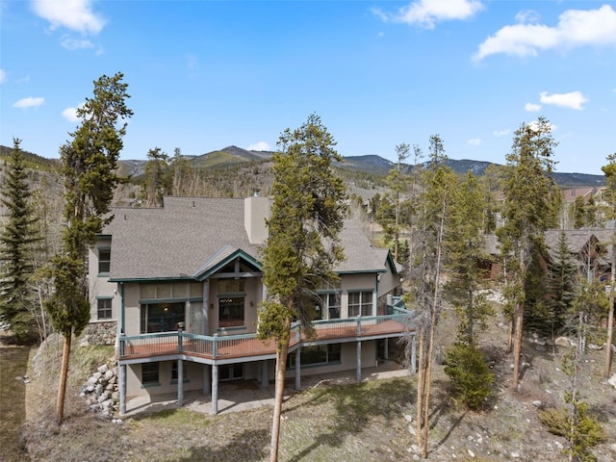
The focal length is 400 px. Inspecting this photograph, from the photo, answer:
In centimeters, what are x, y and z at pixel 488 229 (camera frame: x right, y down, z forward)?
(2630, -21, 5822)

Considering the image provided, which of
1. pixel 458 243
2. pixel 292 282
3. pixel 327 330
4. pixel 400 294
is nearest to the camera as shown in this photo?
pixel 292 282

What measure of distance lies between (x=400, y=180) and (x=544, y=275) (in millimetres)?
17047

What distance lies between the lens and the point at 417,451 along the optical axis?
51.9ft

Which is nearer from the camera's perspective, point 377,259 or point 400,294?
point 377,259

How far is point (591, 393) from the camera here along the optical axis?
73.9 ft

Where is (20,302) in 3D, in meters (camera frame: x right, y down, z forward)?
(-18.51, 4.62, 25.73)

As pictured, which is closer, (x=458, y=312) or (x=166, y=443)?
(x=166, y=443)

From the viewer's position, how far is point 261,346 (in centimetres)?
1792

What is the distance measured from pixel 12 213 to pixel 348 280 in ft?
75.5

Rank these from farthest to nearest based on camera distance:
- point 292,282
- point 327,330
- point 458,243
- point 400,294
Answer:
point 400,294 > point 327,330 > point 458,243 > point 292,282

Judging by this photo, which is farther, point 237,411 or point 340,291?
point 340,291

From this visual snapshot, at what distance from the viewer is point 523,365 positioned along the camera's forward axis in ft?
79.7

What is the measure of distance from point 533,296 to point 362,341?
11.1m

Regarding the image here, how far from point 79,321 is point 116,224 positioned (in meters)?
7.49

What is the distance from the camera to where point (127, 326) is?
1764 cm

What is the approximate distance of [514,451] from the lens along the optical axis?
663 inches

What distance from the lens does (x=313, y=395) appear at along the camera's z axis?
1884 cm

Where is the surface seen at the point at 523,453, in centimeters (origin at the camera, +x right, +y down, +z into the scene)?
(904, 937, 1680)

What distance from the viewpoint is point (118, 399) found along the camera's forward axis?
17375 millimetres

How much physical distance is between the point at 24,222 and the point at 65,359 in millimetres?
16130

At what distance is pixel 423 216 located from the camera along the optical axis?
15.6 meters

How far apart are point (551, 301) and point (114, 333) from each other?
29.3 metres
